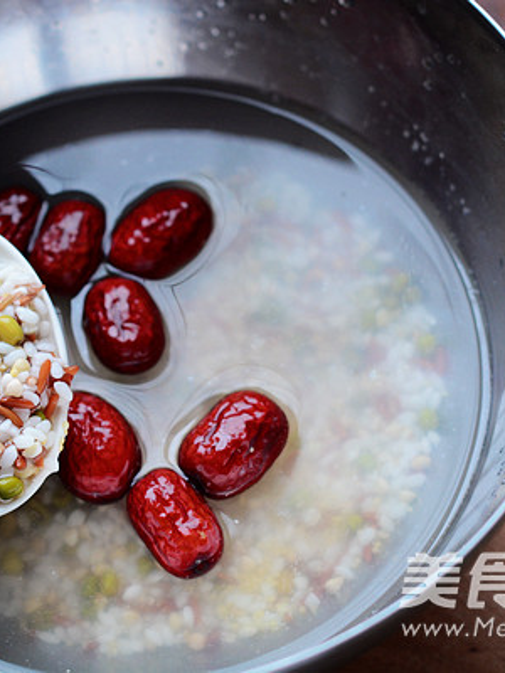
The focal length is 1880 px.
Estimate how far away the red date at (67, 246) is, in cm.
48.3
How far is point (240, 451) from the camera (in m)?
0.457
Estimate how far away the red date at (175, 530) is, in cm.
45.0
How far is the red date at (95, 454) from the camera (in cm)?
45.8
